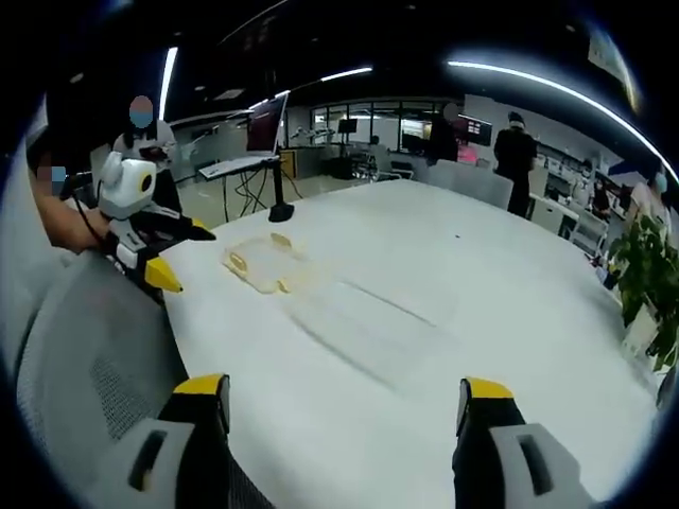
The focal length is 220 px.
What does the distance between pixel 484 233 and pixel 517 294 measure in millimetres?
271

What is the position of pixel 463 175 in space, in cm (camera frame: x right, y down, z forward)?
(63.1, -48.7, 95.8)

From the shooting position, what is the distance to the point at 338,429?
0.162 m

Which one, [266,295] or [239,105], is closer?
[266,295]

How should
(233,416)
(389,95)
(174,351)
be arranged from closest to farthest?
(233,416)
(174,351)
(389,95)

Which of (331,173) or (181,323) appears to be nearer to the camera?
(181,323)

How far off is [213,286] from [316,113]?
547.1 centimetres

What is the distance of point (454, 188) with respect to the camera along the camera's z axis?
1013 mm

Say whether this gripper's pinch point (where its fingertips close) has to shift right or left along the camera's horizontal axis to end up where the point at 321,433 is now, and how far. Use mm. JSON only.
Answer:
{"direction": "left", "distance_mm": 28}

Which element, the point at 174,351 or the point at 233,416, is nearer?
the point at 233,416

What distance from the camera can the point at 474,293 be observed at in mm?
319

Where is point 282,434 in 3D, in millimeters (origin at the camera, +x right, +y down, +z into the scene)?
(-52, 147, 155)

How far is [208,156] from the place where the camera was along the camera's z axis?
380.5cm

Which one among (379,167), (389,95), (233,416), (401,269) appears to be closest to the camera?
(233,416)

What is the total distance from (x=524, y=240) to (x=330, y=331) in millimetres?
659

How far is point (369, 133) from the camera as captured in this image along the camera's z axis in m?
4.049

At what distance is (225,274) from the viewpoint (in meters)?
0.357

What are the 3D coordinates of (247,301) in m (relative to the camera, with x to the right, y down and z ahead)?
(-0.135, 0.047, 0.301)

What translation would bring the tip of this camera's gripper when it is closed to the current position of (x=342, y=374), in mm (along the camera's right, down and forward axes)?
(-10, 53, 84)

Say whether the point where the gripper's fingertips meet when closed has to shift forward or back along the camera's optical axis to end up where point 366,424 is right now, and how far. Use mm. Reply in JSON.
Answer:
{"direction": "forward", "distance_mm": 38}

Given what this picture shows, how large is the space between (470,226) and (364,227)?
1.074 ft

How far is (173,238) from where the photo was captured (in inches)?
10.08

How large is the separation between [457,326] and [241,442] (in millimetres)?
286

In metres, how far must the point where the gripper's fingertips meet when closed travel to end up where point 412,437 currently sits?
0.111

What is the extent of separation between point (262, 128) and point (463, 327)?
92.7 cm

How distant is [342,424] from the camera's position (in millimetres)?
166

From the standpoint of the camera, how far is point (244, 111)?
3.752 meters
